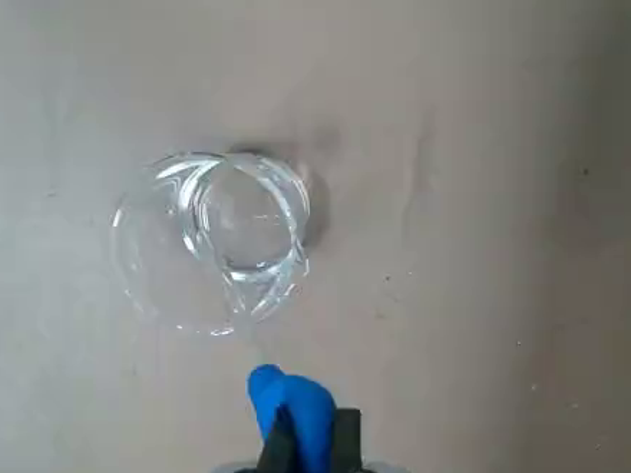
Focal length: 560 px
Question: Compute the depth of the point at (19, 58) in camera coordinates. Measure in cm. Tell me briefly.
Answer: The camera is 38.1 cm from the point at (19, 58).

Question: Are the camera and the pipette located at (310, 416) separated by more than 8 cm?
Answer: Yes.

Question: Has the point at (364, 218) got more than 62 cm of space between it and the camera?
Answer: No.

Question: From this vantage point, how far off is the point at (191, 43)? Measure in cm. Tell me briefly.
Answer: That's 37.3 cm.

Question: Could you estimate how far the point at (623, 207) is from the camera? Measure in cm. Tell me briefly.
Answer: Close to 37.7 cm.

Question: Depth of the point at (410, 10) from the viewer? Measure in cm. Tell me briefly.
Answer: The point at (410, 10) sits about 36.2 cm away.

Question: i need the depth for the point at (484, 46)
Measure in cm. Tell me briefly.
Answer: 36.3 cm.

Question: How far does the camera sit from the point at (300, 136)? Measure in cm. Tell me briefly.
Answer: Looks like 38.0 cm.

